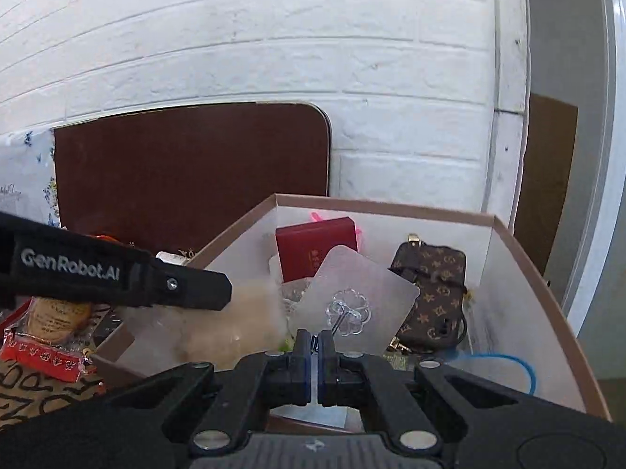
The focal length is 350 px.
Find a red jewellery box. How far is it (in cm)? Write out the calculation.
Location: (311, 244)
Endpoints: (279, 256), (356, 240)
Size in the image = √((356 - 279)² + (256 - 240)²) = 79 px
Real size ≈ 8.0 cm
Distance from the camera = focal length · real size / size in the image = 350 · 8.0 / 79 = 35.4 cm
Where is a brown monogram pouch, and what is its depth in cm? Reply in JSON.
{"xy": [433, 294], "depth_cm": 28.1}
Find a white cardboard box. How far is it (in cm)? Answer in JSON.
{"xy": [515, 300], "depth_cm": 26.2}
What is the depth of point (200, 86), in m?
0.43
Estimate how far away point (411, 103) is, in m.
0.40
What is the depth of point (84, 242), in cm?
7.9
